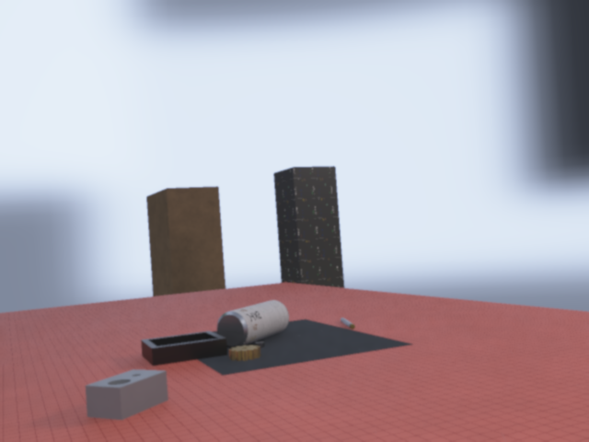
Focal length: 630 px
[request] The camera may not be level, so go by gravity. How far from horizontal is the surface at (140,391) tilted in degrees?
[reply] 90 degrees.
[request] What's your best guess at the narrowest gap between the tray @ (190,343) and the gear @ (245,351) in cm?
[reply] 1.8 centimetres.
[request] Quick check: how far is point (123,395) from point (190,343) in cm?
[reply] 25.8 centimetres.
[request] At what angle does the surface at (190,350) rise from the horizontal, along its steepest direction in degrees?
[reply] 90 degrees.
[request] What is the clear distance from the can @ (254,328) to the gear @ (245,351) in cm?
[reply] 4.3 centimetres.
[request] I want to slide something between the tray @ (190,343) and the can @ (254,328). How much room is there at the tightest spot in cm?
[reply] 0.4 centimetres.
